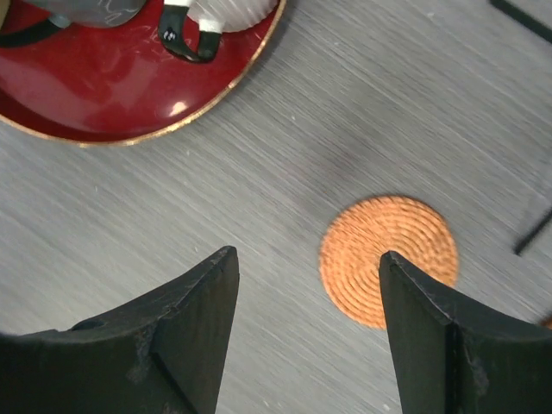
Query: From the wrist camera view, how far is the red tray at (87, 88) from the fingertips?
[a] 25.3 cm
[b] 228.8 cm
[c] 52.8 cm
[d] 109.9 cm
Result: a
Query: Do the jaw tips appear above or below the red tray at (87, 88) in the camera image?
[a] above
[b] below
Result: b
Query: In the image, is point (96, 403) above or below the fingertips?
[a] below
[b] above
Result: a
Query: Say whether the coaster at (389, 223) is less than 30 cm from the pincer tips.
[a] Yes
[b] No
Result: a
